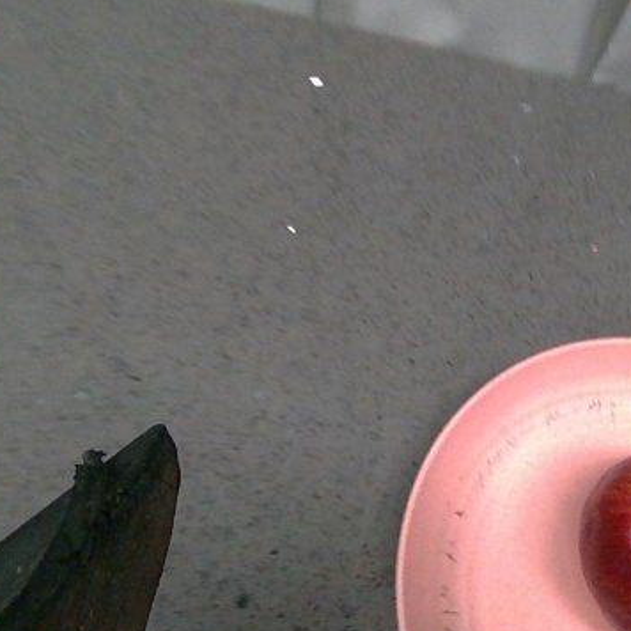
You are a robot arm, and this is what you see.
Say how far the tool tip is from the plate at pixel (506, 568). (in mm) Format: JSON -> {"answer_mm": 202}
